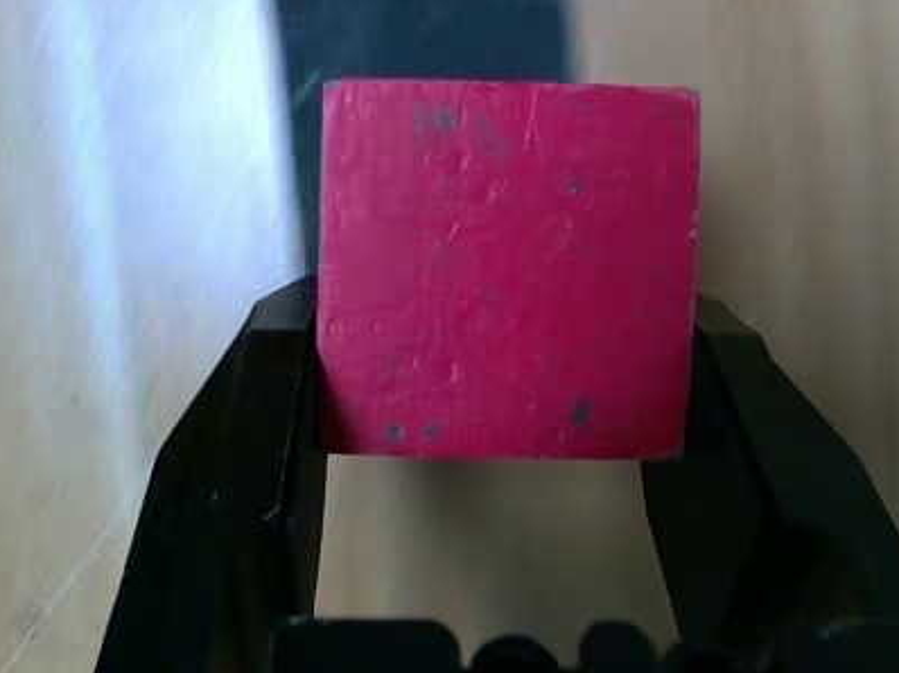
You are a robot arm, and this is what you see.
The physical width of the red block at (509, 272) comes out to 4.3 centimeters.
